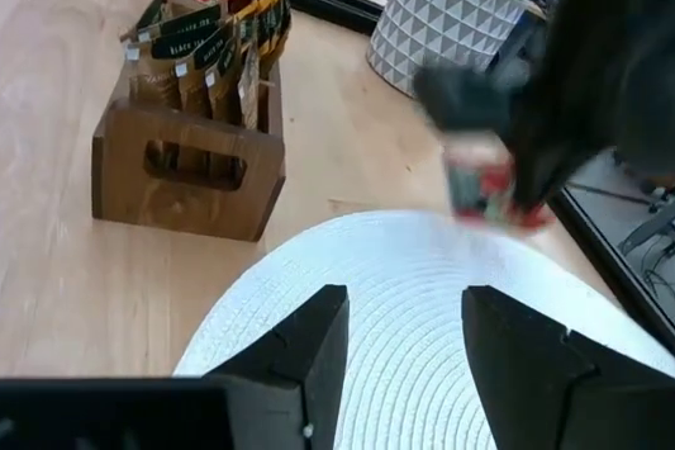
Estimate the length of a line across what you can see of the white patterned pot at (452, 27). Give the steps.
Actual size ≈ 13.3 cm
Opposite edges: (370, 45), (499, 45)
Apparent size = 499 - 370 = 129 px
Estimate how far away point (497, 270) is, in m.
0.291
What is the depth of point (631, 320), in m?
0.331
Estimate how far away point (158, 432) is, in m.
0.035
